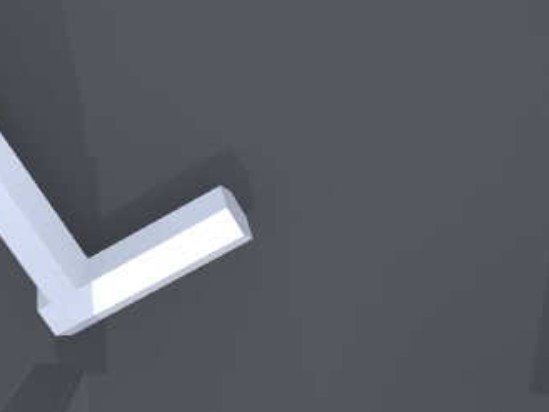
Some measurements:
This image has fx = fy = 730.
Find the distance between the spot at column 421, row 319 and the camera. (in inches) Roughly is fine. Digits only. 5
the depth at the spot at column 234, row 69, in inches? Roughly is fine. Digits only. 4
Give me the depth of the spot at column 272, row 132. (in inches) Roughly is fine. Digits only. 4
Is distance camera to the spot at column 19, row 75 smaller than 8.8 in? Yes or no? Yes
